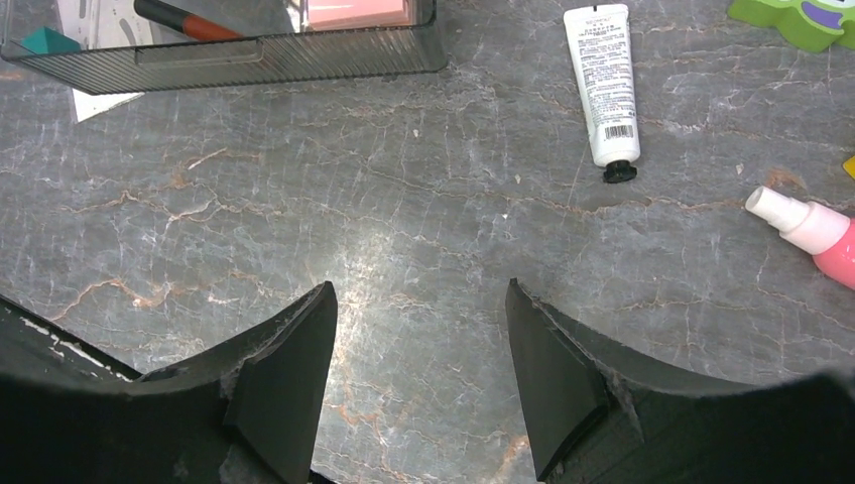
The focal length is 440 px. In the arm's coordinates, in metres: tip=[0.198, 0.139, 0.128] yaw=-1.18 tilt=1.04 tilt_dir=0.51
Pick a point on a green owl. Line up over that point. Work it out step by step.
Green owl: at (812, 22)
Going straight down, the gripper lands at: (463, 298)
Error right in the image ≈ 0.190 m
Error up in the image ≈ 0.146 m
Image right, in the arm's axes = (cos(yaw), sin(yaw)) = (cos(-1.18), sin(-1.18)) = (0.381, -0.925)
Image up, in the arm's axes = (-sin(yaw), cos(yaw)) = (0.925, 0.381)
Move = error right × image right + error up × image up = 0.190 × (0.381, -0.925) + 0.146 × (0.925, 0.381) = (0.207, -0.120) m
Goal = tip + move = (0.198, 0.139) + (0.207, -0.120) = (0.405, 0.019) m
Distance to move = √(0.207² + (-0.120)²) = 0.239 m
Already lined up (within 0.02 m)? 0.239 ≥ 0.02, so no
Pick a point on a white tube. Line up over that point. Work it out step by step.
White tube: at (598, 24)
Going straight down, the gripper lands at: (463, 298)
Error right in the image ≈ 0.085 m
Error up in the image ≈ 0.165 m
Image right, in the arm's axes = (cos(yaw), sin(yaw)) = (cos(-1.18), sin(-1.18)) = (0.381, -0.925)
Image up, in the arm's axes = (-sin(yaw), cos(yaw)) = (0.925, 0.381)
Move = error right × image right + error up × image up = 0.085 × (0.381, -0.925) + 0.165 × (0.925, 0.381) = (0.185, -0.016) m
Goal = tip + move = (0.198, 0.139) + (0.185, -0.016) = (0.383, 0.123) m
Distance to move = √(0.185² + (-0.016)²) = 0.186 m
Already lined up (within 0.02 m)? 0.186 ≥ 0.02, so no
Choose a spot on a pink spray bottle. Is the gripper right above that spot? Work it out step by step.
Pink spray bottle: at (818, 229)
Going straight down, the gripper lands at: (463, 298)
Error right in the image ≈ 0.177 m
Error up in the image ≈ 0.032 m
Image right, in the arm's axes = (cos(yaw), sin(yaw)) = (cos(-1.18), sin(-1.18)) = (0.381, -0.925)
Image up, in the arm's axes = (-sin(yaw), cos(yaw)) = (0.925, 0.381)
Move = error right × image right + error up × image up = 0.177 × (0.381, -0.925) + 0.032 × (0.925, 0.381) = (0.097, -0.152) m
Goal = tip + move = (0.198, 0.139) + (0.097, -0.152) = (0.295, -0.013) m
Distance to move = √(0.097² + (-0.152)²) = 0.180 m
Lined up (within 0.02 m)? 0.180 ≥ 0.02, so no
